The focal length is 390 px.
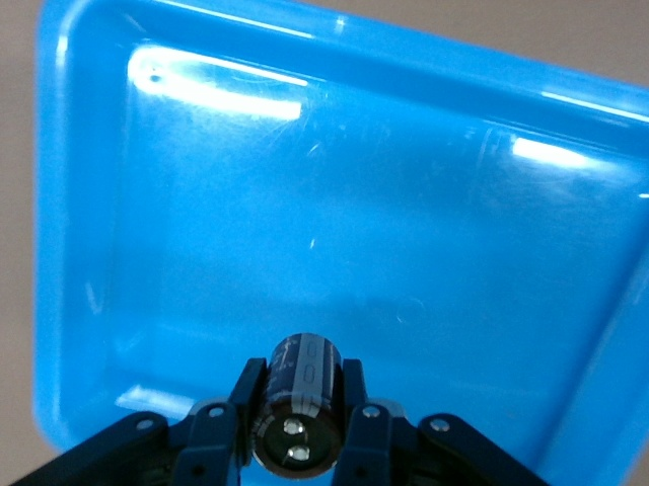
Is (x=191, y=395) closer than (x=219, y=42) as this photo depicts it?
No

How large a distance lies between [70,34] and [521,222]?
0.231m

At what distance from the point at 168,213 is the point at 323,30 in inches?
4.82

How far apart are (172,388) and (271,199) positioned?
13.8 centimetres

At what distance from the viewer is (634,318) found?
0.213m

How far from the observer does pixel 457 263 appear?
8.54 inches

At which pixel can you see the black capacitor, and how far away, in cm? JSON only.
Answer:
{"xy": [296, 401], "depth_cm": 12.3}

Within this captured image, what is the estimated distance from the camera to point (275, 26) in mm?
161

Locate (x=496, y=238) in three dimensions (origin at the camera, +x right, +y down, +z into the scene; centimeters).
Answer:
(9.1, -0.5, 21.2)

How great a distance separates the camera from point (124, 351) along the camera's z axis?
239 mm

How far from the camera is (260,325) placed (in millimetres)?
231

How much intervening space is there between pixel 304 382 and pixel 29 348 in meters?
0.212

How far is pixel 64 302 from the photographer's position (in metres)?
0.205

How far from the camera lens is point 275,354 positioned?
15.6 cm

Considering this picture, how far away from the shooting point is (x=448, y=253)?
21.5 cm

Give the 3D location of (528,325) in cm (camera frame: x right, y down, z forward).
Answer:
(11.7, 4.5, 22.7)

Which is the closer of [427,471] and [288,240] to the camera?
[427,471]

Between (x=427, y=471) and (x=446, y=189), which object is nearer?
(x=427, y=471)
